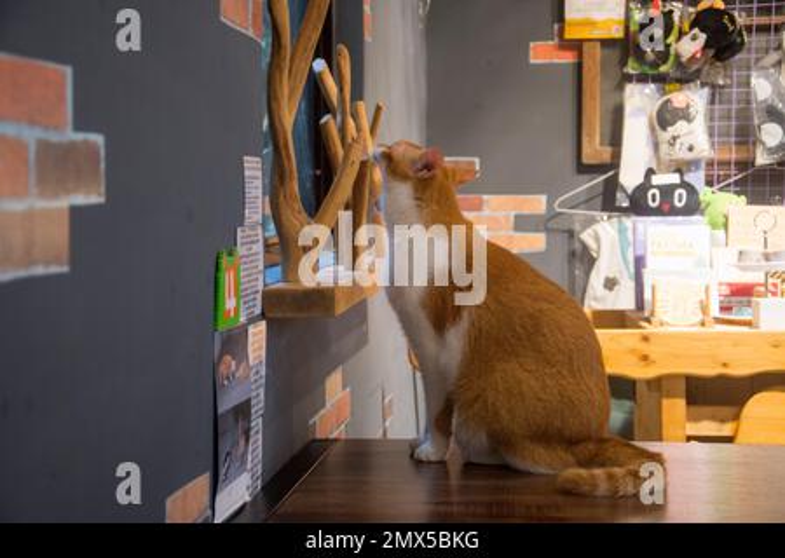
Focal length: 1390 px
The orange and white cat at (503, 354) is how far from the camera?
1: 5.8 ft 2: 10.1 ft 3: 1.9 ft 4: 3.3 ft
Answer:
1
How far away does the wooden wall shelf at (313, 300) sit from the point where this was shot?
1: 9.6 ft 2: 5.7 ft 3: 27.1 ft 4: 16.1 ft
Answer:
2
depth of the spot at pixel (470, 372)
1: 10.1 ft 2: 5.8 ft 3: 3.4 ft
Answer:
2
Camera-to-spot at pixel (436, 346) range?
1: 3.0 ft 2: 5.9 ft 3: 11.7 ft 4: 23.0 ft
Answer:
2
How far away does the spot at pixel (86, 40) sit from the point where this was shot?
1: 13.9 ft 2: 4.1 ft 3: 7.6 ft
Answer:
2
